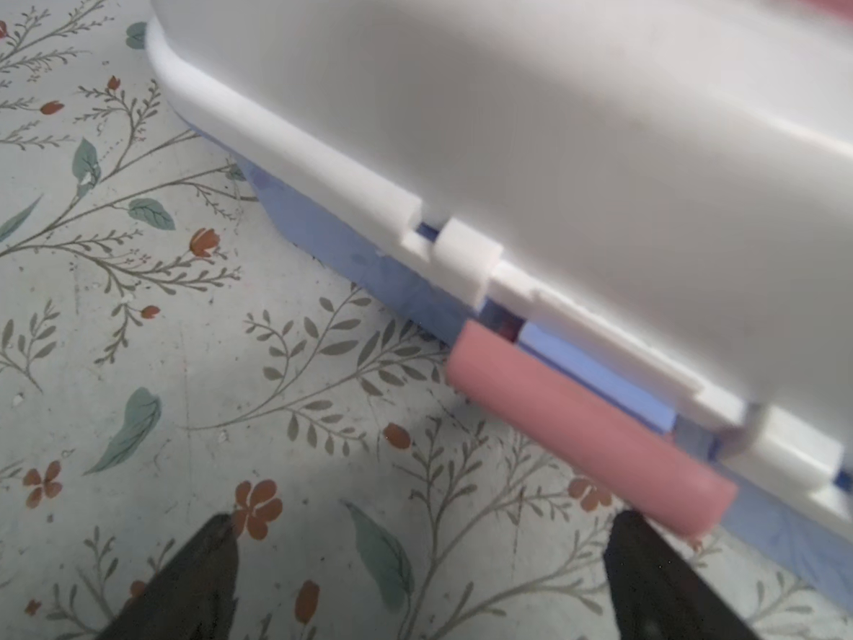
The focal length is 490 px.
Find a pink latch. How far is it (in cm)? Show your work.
Pixel: (668, 486)
Opposite edges: (567, 460), (606, 401)
Apparent size = sqrt((606 - 567)**2 + (460 - 401)**2) = 71 px
Physical size ~ 1.2 cm
Distance from the camera = focal length * physical size / apparent size = 490 * 1.2 / 71 = 8.3 cm
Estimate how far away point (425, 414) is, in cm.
16.2
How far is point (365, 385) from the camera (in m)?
0.166
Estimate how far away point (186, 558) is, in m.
0.080
